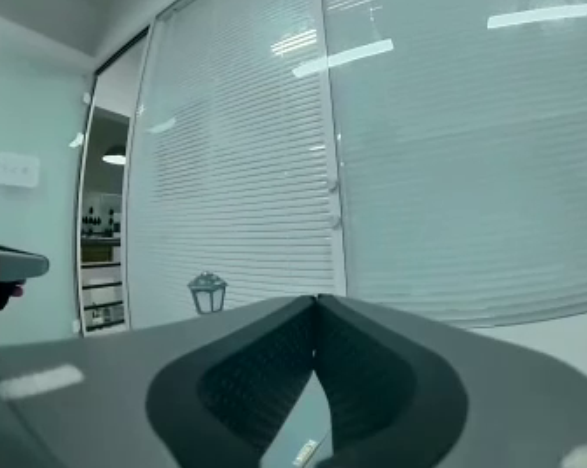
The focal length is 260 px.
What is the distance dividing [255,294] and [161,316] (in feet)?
1.702

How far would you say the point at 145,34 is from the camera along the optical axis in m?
1.232

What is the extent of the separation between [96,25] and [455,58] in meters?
2.738

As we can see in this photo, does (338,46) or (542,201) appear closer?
(542,201)

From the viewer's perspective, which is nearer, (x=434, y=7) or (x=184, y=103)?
(x=434, y=7)

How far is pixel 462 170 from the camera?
52.9 cm

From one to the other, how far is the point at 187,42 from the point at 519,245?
1488 mm

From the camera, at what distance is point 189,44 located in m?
0.998

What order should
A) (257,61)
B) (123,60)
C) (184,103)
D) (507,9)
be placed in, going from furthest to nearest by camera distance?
(123,60)
(184,103)
(257,61)
(507,9)

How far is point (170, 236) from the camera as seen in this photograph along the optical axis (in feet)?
3.394

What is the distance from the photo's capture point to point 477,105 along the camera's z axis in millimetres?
488

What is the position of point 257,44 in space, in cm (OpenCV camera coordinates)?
(-14.7, -68.3, 80.1)

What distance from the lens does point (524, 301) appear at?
486mm

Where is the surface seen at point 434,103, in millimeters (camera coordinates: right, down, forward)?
(349, -308, 539)

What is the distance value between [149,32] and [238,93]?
0.949 meters

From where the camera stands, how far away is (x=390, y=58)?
576 millimetres

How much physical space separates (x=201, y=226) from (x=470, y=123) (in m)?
0.902

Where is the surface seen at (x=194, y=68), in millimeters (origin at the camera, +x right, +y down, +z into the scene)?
(-453, -697, 974)

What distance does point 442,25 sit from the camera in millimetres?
490

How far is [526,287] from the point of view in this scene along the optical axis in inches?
18.98

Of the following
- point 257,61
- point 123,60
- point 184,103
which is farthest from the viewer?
point 123,60

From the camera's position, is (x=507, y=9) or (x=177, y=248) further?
(x=177, y=248)

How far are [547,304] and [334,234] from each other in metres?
0.545
